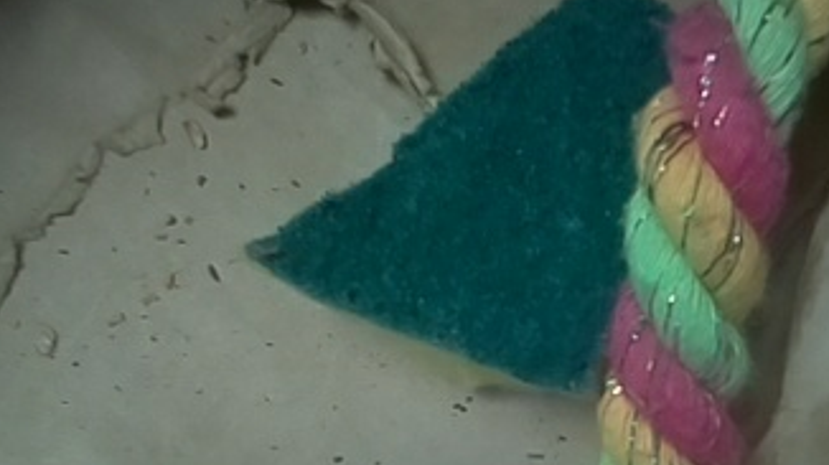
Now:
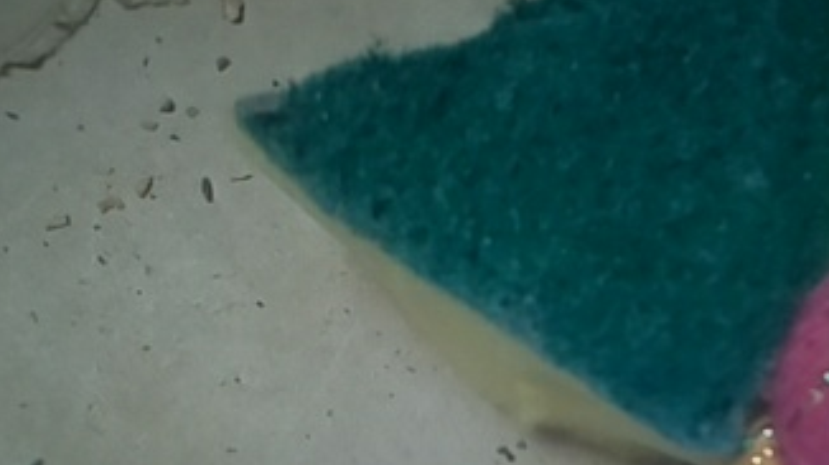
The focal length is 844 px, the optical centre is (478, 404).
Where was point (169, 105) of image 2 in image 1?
[171, 219]
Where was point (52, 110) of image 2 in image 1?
[91, 242]
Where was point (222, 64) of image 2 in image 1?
[201, 181]
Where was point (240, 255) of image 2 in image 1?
[248, 314]
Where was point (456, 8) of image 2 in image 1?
[356, 102]
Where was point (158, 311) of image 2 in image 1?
[202, 365]
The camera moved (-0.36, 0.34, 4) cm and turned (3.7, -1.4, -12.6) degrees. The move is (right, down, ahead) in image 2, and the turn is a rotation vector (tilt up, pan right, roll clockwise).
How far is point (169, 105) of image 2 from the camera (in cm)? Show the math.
Same point in image 1: (171, 219)
Lens distortion: small
With the camera's turn undone = (171, 219) rotated by (-3.7, 1.4, 12.6) degrees = (239, 218)
Shift in y = 218 - 105 = 113 px
Pixels from centre = 218 - 404 = -186 px
Depth = (focal length × move down - pixels from centre × move ahead) / shift = (844 × 0.34 - (-186) × 4) / 113 = (286.96 - (-744)) / 113 = 1030.96 / 113 = 9.1 cm
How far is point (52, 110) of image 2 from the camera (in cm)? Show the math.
Same point in image 1: (91, 242)
Lens distortion: too large to triangulate
Estimated depth ≈ 8.8 cm
